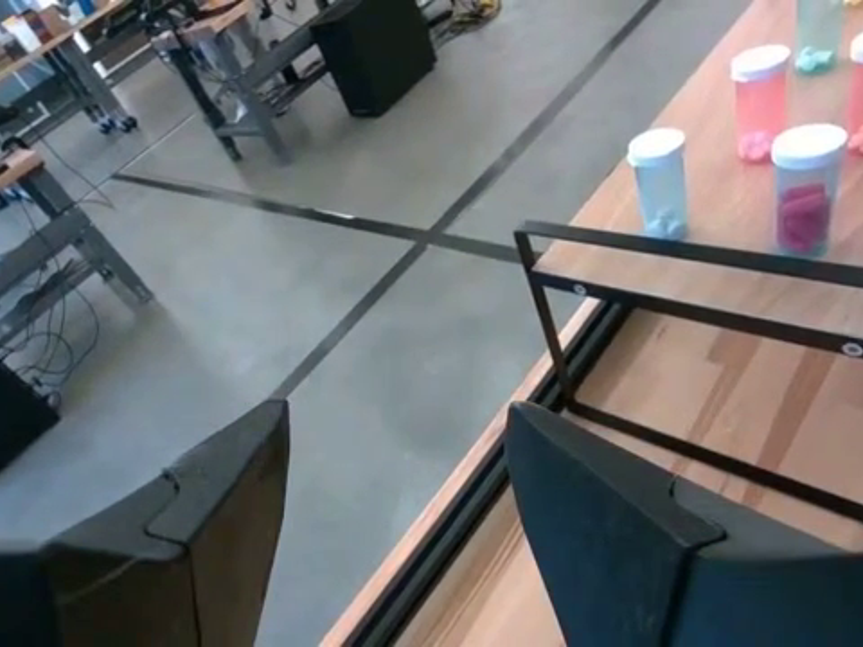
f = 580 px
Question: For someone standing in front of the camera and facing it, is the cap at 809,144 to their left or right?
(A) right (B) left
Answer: (B)

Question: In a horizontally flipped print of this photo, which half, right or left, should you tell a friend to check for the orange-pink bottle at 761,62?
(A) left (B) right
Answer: (A)

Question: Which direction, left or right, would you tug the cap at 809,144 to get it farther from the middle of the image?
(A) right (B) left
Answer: (A)

